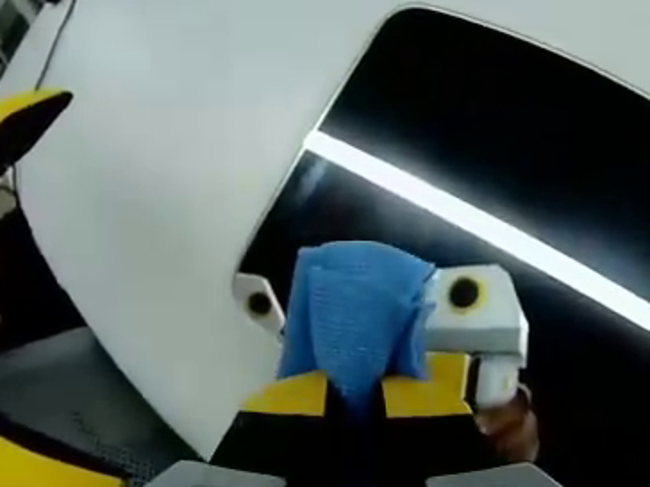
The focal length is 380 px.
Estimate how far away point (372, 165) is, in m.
0.148
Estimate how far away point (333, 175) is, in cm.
15.2
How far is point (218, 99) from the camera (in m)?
0.190
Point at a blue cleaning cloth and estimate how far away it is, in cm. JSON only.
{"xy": [356, 314], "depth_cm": 10.4}
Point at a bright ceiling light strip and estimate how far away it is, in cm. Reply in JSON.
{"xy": [343, 154], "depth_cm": 15.3}
